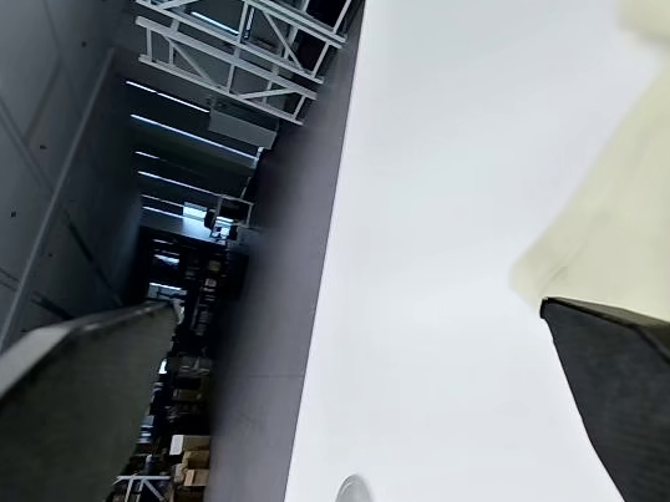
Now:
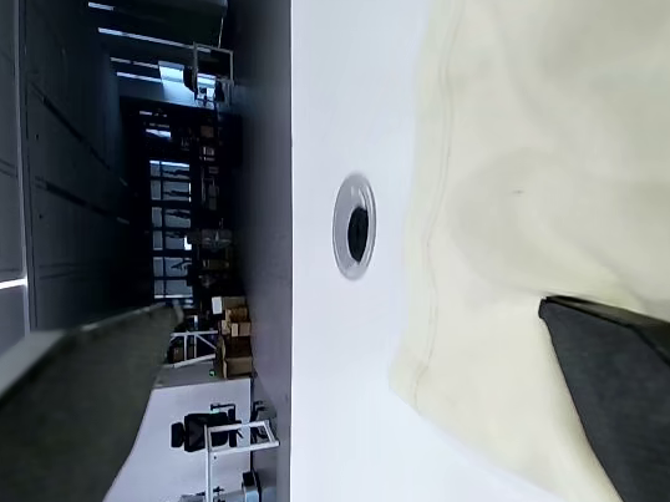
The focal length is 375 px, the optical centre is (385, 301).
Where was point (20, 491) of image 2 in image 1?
on the gripper
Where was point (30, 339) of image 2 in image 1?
on the gripper
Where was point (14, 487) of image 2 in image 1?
on the gripper
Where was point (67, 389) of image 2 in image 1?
on the gripper
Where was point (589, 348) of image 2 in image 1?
on the gripper
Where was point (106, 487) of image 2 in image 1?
on the gripper
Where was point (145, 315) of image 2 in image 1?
on the gripper
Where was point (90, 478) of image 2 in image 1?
on the gripper
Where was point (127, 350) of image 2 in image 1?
on the gripper
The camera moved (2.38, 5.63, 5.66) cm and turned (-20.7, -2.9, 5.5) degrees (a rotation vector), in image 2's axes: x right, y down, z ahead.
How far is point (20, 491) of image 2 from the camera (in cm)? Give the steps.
Same point in image 1: it moves with the camera, so can't triangulate
Depth ≈ 5.4 cm
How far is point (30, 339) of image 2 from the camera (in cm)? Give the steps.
Same point in image 1: it moves with the camera, so can't triangulate
Depth ≈ 5.6 cm
